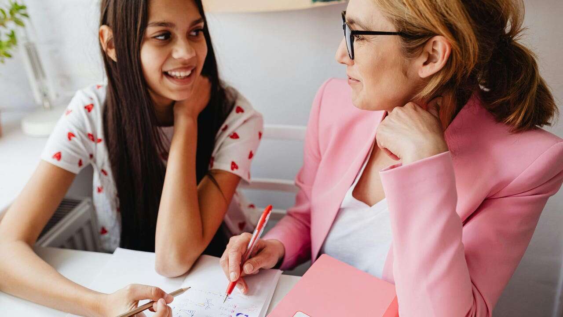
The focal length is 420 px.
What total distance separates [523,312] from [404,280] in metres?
1.03

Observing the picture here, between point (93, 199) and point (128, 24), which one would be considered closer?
point (128, 24)

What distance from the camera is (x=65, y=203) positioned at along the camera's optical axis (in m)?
1.44

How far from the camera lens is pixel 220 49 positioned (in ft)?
5.01

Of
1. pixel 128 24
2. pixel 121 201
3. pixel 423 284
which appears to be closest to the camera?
pixel 423 284

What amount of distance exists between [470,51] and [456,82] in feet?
0.30

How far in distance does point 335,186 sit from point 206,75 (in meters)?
0.50

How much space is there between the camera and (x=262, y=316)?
2.62ft

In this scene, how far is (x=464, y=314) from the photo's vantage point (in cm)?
73

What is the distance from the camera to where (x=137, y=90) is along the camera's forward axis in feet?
3.60

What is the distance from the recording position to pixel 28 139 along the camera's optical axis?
4.95 ft

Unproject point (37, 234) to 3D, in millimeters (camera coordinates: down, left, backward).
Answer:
(184, 588, -1013)

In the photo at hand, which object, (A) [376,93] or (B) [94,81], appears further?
(B) [94,81]

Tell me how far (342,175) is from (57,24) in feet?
4.21

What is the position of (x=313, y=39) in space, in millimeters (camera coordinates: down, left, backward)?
(-404, -110, -1434)

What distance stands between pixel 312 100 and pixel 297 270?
0.68 metres

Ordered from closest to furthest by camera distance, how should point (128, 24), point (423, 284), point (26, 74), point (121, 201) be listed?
1. point (423, 284)
2. point (128, 24)
3. point (121, 201)
4. point (26, 74)

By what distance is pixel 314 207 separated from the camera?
111 centimetres

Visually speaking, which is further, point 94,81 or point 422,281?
point 94,81

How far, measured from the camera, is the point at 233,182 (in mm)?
1146

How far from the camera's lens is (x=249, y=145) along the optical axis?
3.91 feet

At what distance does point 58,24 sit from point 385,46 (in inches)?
54.2

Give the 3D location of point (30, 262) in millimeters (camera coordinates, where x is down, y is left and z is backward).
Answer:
(226, 546, -916)
